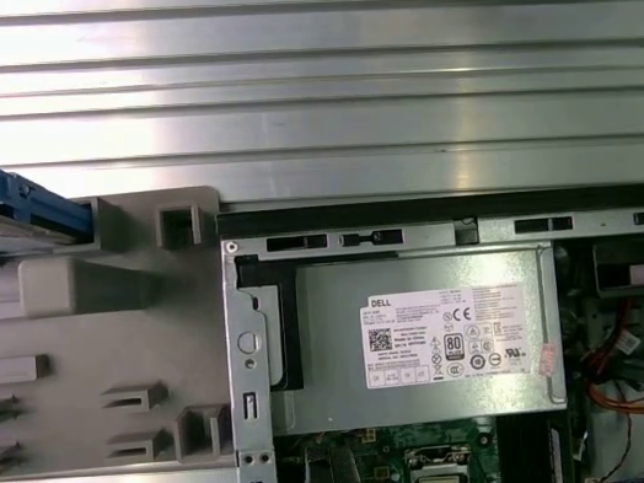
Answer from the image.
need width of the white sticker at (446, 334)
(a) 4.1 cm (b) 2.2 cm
a
